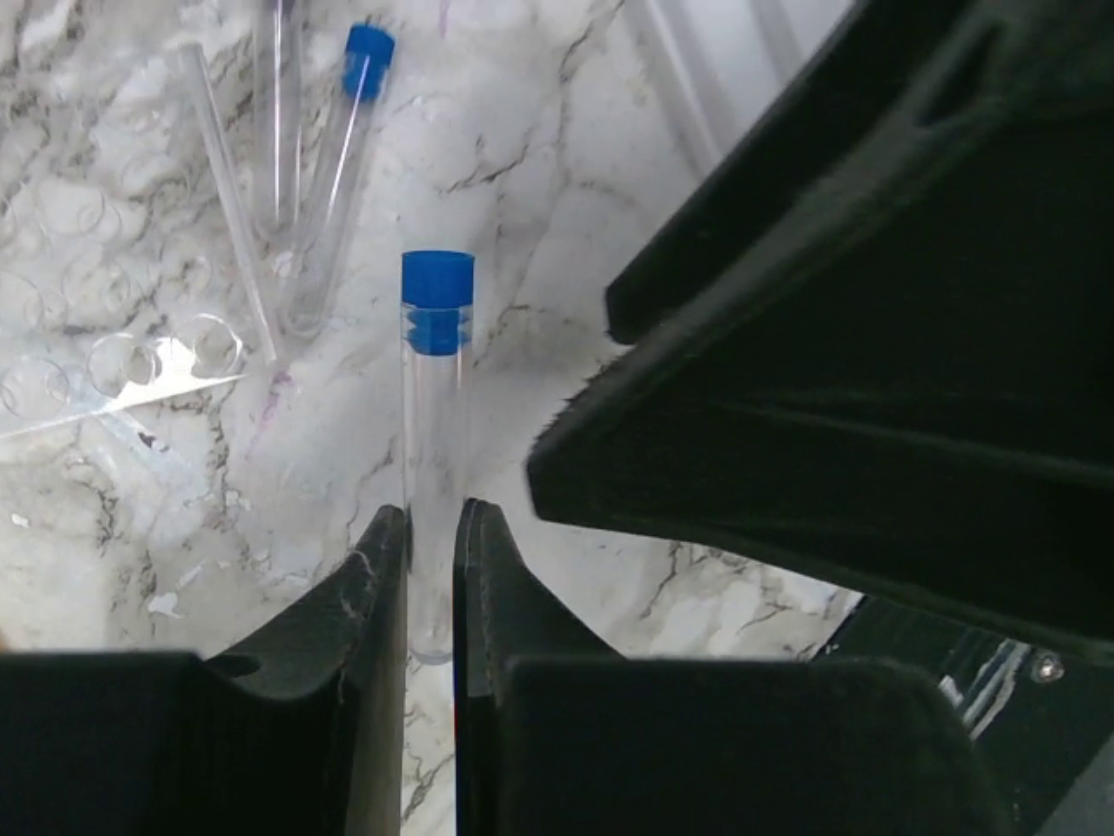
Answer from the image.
How long is the blue cap at x=432, y=269, measured along its longest visible side, in millimetres? A rough figure will do.
around 17 mm

What's the minimum gripper opening that fits around the blue cap at x=432, y=269, in millimetres? A rough figure will do.
around 11 mm

If I'm looking through this camera, how far away is the blue cap at x=432, y=269, in millimetres? A rough figure will do.
around 126 mm

